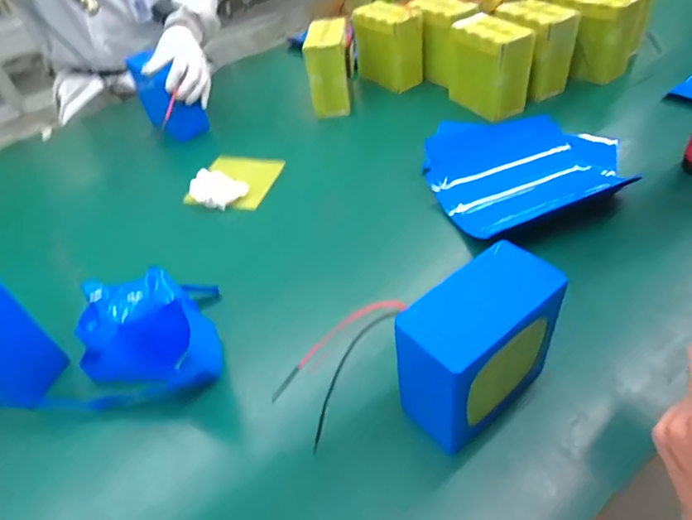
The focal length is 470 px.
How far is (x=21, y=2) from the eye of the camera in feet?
3.376

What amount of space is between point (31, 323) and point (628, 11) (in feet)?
3.363

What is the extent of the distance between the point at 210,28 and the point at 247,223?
0.518 metres

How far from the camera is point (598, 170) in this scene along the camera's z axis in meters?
0.700

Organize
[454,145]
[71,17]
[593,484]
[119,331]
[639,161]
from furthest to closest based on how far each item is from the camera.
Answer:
[71,17], [639,161], [454,145], [119,331], [593,484]

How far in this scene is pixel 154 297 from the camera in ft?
1.561

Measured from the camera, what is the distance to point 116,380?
544 millimetres

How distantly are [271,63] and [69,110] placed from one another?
53.6cm

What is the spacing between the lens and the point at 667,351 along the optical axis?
0.501 m

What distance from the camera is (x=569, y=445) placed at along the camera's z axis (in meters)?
0.442

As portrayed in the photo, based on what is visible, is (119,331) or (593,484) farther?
(119,331)

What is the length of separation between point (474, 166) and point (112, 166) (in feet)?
2.897

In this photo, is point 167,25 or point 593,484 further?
point 167,25

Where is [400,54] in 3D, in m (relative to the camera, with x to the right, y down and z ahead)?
(0.113, -0.429, 0.975)

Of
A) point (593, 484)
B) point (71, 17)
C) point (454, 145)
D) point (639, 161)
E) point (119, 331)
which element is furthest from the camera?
point (71, 17)

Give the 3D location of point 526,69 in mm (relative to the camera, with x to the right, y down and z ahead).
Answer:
(324, -342, 841)

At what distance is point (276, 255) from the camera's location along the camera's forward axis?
0.806m

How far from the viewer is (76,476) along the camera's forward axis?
0.484m

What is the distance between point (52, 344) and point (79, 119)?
2.479 ft

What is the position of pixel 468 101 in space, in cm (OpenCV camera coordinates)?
(24.4, -31.6, 93.3)

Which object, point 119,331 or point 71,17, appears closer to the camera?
point 119,331

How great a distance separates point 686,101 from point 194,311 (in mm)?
899

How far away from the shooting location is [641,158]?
90.9 centimetres
